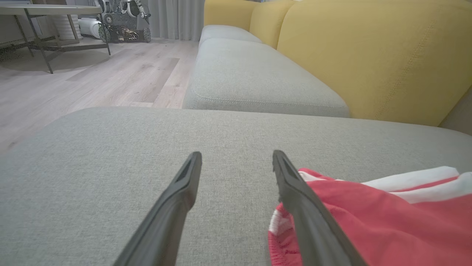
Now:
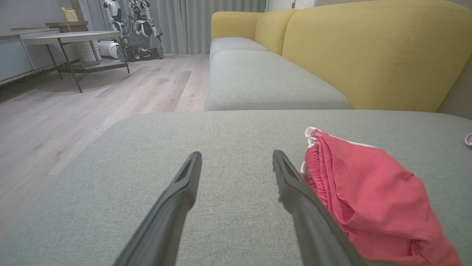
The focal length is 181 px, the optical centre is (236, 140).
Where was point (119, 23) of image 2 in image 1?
[103, 0]
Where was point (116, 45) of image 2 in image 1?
[98, 23]
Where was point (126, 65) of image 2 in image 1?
[106, 46]
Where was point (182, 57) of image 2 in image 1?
[171, 43]
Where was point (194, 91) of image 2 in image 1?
[179, 81]
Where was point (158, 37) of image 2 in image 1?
[146, 18]
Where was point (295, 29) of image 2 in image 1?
[293, 22]
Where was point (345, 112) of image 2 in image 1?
[349, 123]
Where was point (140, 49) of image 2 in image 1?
[125, 30]
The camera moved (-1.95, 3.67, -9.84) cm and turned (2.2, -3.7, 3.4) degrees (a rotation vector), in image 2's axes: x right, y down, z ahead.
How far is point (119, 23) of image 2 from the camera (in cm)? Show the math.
In image 1: (103, 0)
Lens distortion: too large to triangulate
Depth by eye ~ 283.3 cm
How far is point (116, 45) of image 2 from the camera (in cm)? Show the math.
In image 1: (98, 23)
Lens distortion: too large to triangulate
Depth by eye ~ 269.1 cm
